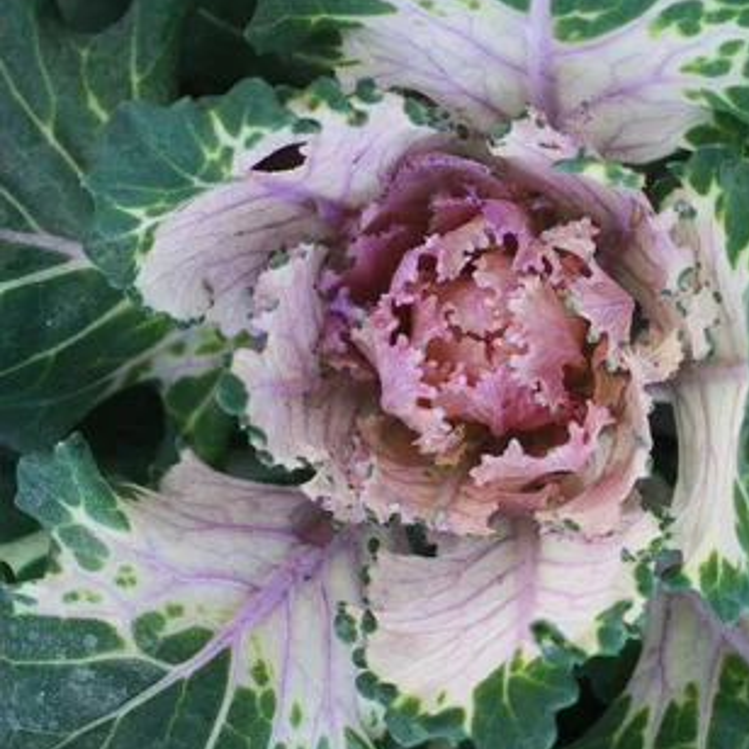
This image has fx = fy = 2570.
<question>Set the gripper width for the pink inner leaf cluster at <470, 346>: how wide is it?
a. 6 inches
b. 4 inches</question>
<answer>b</answer>
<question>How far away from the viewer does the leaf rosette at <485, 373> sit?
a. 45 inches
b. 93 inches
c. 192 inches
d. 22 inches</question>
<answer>d</answer>
